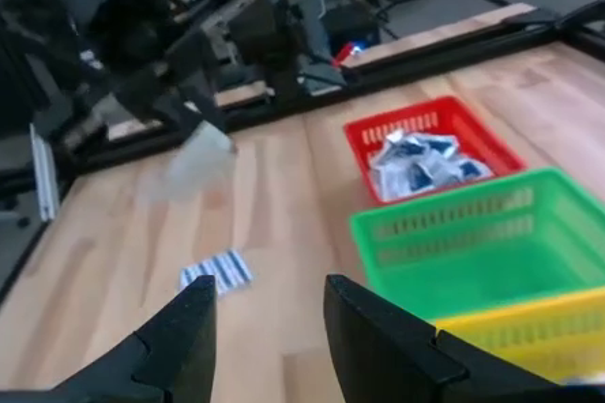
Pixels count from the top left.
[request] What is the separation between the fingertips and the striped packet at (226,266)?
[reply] From the end effector fingertips to the striped packet at (226,266) it is 32.4cm.
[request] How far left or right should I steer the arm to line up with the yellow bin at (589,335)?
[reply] Relative to the jaws, the side-to-side position of the yellow bin at (589,335) is 18.4cm to the right.
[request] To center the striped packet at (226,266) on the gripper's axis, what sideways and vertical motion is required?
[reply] To center the striped packet at (226,266) on the tool axis, the gripper moves 2.2cm to the left and 13.5cm down.
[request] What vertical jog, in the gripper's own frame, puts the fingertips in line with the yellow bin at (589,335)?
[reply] The up/down offset of the yellow bin at (589,335) from the tool axis, in the gripper frame, is 8.8cm down.
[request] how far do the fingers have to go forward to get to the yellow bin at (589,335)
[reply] Depth-wise, along the approach, the yellow bin at (589,335) lies in front of the fingers by 11.1cm.
